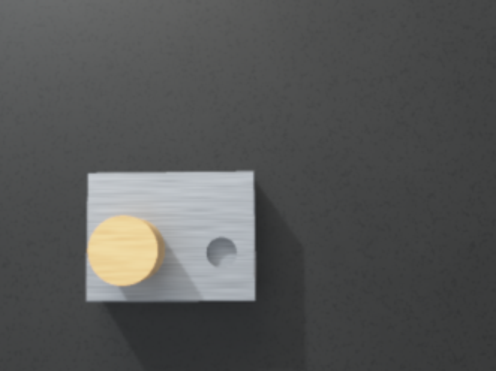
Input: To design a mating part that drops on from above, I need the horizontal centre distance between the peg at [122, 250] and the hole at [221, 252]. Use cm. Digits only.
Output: 4.1
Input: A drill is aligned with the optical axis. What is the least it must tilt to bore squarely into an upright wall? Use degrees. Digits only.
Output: 85
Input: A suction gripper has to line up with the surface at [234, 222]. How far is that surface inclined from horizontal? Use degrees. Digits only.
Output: 0
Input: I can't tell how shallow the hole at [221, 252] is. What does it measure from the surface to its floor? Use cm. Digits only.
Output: 0.7
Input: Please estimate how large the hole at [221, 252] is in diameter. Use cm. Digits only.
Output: 1.4
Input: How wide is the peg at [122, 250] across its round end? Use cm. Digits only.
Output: 3.0
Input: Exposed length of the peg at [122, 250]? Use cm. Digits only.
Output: 2.9
